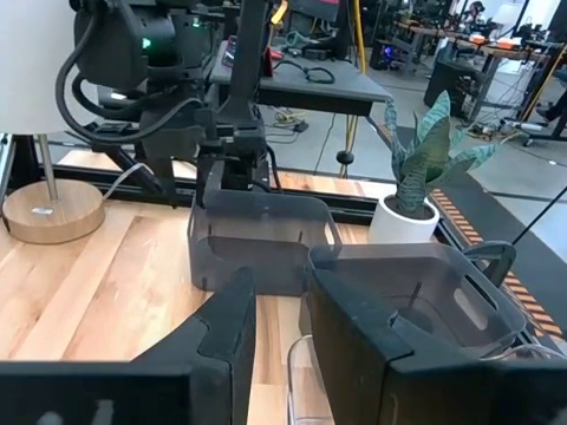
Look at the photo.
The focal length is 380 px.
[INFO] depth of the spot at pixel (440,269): 19.4 in
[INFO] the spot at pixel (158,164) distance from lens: 15.8 in
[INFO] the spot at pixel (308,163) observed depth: 115.3 in
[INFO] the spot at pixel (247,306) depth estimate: 3.1 in
